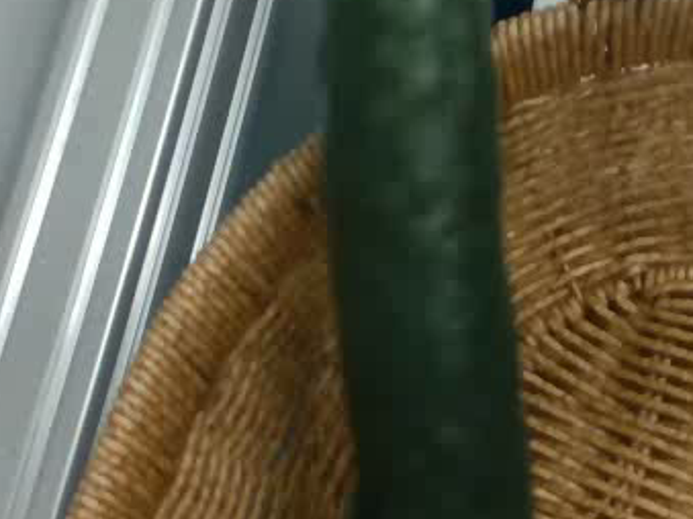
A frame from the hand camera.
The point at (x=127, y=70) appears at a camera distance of 48.7 centimetres.
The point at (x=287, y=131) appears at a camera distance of 55.7 centimetres.
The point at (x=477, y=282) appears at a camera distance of 22.5 centimetres.
